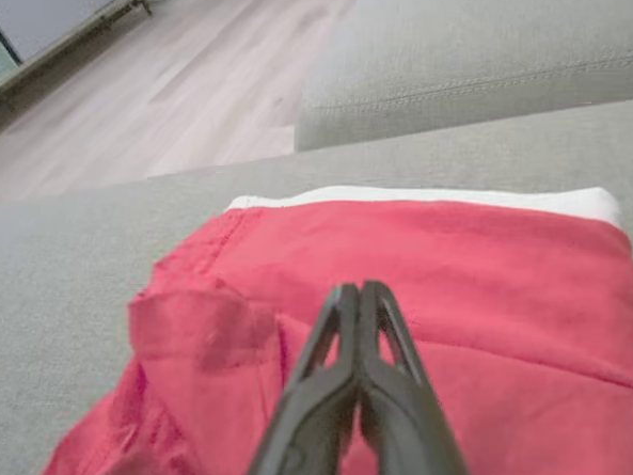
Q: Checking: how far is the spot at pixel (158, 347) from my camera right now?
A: 15.4 centimeters
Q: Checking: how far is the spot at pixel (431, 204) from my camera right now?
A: 19.2 centimeters
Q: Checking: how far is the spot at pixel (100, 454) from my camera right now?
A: 14.2 centimeters
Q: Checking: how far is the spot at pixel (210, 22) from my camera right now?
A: 238.0 centimeters
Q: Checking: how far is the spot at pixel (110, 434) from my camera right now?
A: 14.5 centimeters
